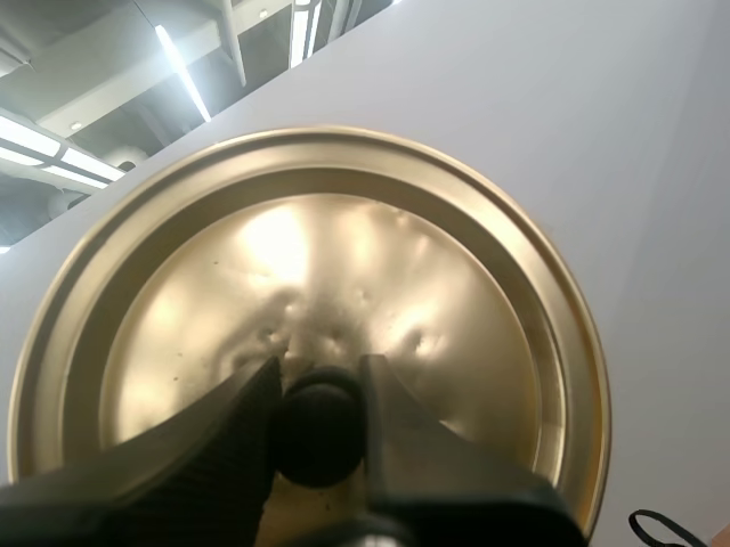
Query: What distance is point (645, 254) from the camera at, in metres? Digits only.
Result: 0.538
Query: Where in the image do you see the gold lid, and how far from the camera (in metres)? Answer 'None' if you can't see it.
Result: (307, 275), 0.153 m
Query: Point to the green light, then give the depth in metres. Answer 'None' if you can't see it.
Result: None
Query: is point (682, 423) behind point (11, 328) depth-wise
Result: yes
